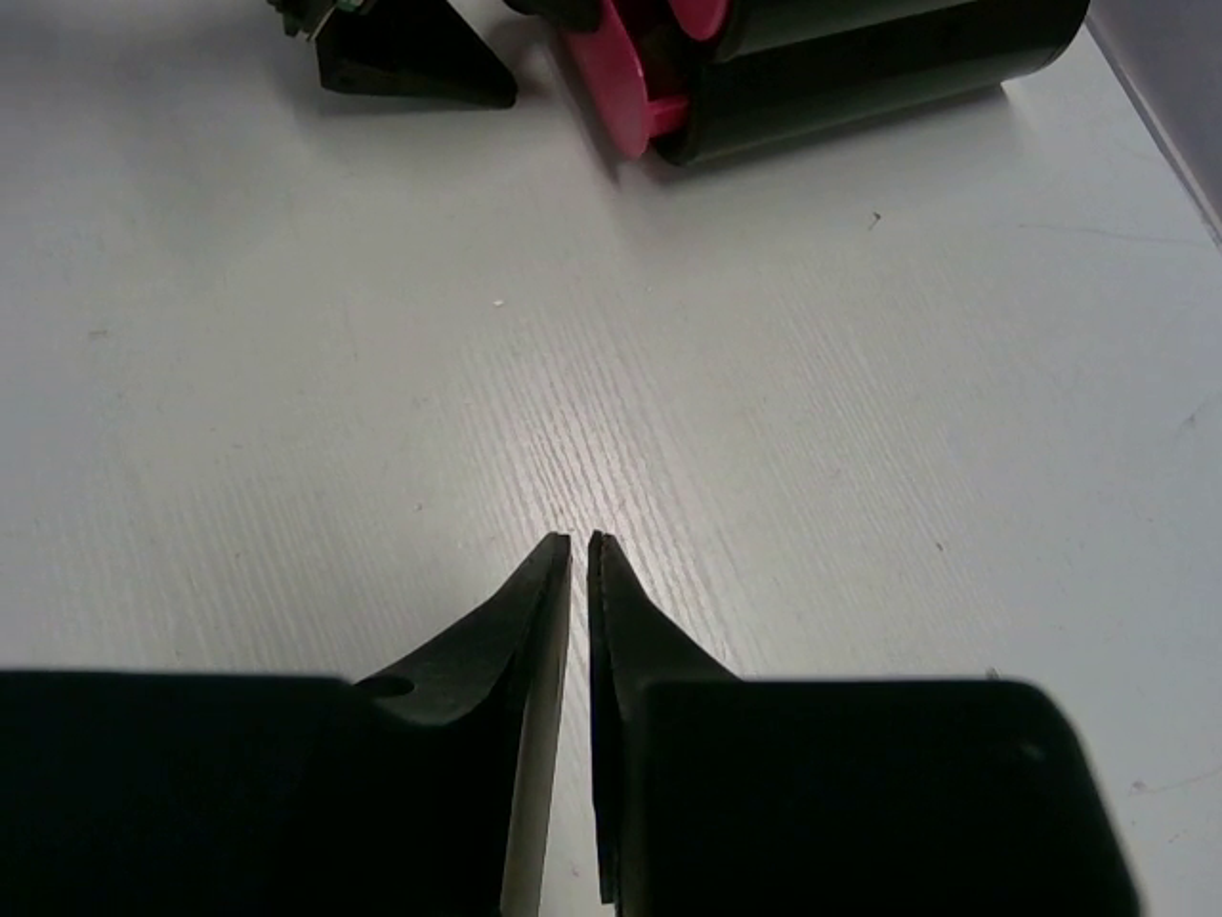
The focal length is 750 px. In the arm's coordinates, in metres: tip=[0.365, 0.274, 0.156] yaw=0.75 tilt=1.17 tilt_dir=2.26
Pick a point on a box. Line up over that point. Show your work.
Box: at (858, 58)
Where the gripper would land: (537, 613)
Offset right in the image ≈ 0.115 m
Offset up in the image ≈ 0.216 m
Image right, in the arm's axes = (cos(yaw), sin(yaw)) = (cos(0.75), sin(0.75)) = (0.732, 0.682)
Image up, in the arm's axes = (-sin(yaw), cos(yaw)) = (-0.682, 0.732)
Move = offset right × image right + offset up × image up = 0.115 × (0.732, 0.682) + 0.216 × (-0.682, 0.732) = (-0.063, 0.237) m
New position = tip + move = (0.365, 0.274) + (-0.063, 0.237) = (0.302, 0.511) m
Distance to move = √((-0.063)² + 0.237²) = 0.245 m
Lined up already (within 0.02 m)? 0.245 ≥ 0.02, so no
